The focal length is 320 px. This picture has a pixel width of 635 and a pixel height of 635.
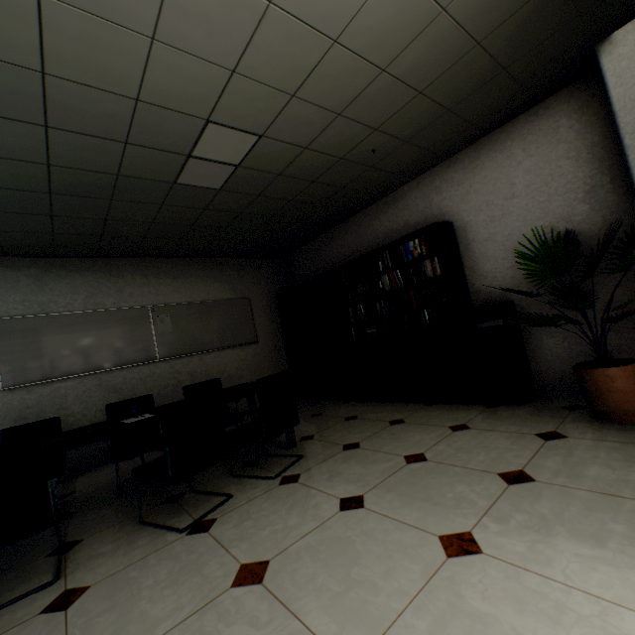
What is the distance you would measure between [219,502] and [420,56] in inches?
147

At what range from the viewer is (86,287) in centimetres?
469

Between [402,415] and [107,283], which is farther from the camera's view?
[107,283]

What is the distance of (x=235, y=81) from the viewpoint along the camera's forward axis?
7.34 ft

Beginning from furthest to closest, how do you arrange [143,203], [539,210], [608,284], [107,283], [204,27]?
[107,283], [143,203], [539,210], [608,284], [204,27]

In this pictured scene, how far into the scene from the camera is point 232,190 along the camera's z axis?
3.71m

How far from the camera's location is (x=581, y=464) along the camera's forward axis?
6.58 feet

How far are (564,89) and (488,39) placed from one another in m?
1.38

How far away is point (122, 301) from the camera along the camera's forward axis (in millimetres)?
4941

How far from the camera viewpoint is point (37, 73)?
190 cm

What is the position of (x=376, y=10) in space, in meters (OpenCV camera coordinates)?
(0.36, -1.88, 1.94)

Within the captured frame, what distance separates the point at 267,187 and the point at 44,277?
3.40 metres

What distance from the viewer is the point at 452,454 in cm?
252

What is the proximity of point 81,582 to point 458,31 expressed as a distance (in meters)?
4.27

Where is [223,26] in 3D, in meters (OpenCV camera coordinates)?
(-0.55, -1.70, 1.85)

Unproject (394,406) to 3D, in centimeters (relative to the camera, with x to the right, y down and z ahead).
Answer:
(106, 122, 436)

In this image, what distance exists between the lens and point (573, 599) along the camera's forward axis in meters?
1.15

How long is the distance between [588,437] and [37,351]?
19.8 feet

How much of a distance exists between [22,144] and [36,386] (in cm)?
317

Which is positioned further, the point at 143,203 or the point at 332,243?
the point at 332,243

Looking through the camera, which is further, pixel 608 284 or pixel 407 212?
pixel 407 212

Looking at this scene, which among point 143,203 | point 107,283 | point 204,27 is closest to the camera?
point 204,27

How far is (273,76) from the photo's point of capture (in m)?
2.26
